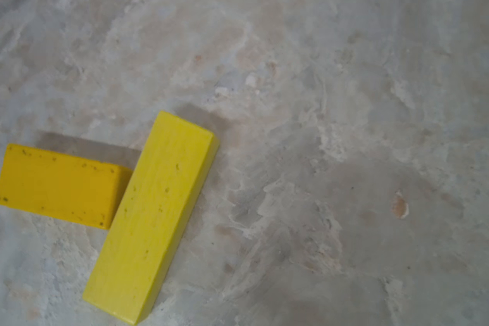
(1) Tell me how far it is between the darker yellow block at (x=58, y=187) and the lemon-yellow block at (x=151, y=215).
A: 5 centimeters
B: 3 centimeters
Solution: A
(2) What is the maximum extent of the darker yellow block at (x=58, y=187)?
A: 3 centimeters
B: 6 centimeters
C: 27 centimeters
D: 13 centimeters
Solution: B
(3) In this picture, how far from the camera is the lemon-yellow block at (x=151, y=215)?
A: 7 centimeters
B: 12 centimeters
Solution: B
